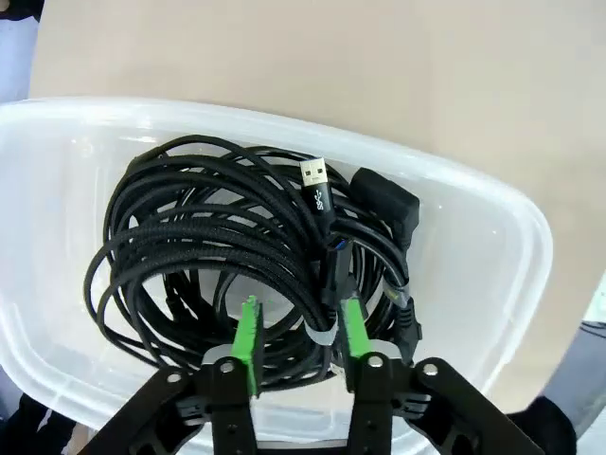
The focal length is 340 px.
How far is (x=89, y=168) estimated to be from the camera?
0.23 meters

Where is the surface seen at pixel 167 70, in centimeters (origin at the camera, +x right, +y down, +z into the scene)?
(-9.7, -11.9, 21.6)

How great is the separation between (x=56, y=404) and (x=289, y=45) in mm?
309

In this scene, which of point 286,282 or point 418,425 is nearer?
point 418,425

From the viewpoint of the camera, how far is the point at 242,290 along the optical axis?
26.1cm

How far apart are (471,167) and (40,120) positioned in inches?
11.15

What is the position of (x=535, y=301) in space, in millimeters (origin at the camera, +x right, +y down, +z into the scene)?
(121, 34, 146)

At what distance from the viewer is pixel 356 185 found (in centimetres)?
18.8

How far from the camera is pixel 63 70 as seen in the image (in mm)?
211

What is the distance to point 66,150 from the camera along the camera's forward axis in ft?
0.71

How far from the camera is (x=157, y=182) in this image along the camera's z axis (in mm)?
170

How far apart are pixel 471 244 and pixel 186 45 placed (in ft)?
0.88

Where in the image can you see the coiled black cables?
(217, 246)

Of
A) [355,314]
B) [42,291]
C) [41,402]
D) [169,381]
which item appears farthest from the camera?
[42,291]

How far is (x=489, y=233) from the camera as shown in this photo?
0.26m

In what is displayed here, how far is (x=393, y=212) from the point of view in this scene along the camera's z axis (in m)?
0.18

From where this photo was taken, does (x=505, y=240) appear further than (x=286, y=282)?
Yes

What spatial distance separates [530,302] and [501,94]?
164 mm
